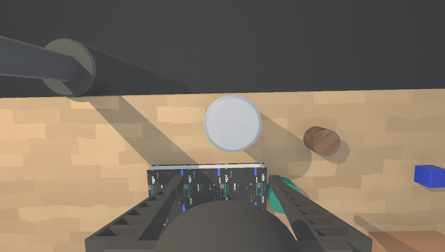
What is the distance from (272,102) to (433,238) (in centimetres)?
36.7

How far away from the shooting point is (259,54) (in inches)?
40.70

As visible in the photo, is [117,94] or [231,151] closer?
[231,151]

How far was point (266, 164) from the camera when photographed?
360 millimetres

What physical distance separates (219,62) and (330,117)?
2.562 ft

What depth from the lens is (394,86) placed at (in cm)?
105.5

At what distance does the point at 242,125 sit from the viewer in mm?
228

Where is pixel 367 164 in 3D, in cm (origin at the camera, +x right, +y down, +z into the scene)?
(25.5, 6.9, 36.0)

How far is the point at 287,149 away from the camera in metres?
0.36

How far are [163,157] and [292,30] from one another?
95.8 centimetres

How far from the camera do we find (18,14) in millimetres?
1009

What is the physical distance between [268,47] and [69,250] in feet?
3.40

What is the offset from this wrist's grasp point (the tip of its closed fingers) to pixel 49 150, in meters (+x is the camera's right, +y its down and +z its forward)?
(-0.304, -0.001, 0.191)

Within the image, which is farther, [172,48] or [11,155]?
[172,48]

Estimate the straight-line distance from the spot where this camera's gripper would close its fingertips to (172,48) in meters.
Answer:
1.00

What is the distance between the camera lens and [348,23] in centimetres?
101.4

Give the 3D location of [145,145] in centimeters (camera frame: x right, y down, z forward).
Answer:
(-13.3, 3.3, 35.6)

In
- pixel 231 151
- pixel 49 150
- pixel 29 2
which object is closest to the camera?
pixel 231 151

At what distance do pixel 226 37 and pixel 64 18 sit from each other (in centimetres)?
80.5

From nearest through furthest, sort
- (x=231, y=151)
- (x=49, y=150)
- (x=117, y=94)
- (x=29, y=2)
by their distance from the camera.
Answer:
(x=231, y=151) < (x=49, y=150) < (x=117, y=94) < (x=29, y=2)

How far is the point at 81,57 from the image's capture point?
317 mm

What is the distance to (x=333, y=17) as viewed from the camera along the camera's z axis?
1.01m

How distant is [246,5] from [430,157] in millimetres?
944

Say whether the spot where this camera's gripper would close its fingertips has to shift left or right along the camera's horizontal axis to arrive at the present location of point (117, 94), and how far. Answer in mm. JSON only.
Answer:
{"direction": "left", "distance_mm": 225}

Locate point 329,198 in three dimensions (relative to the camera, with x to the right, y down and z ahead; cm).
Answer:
(19.2, 13.0, 36.8)
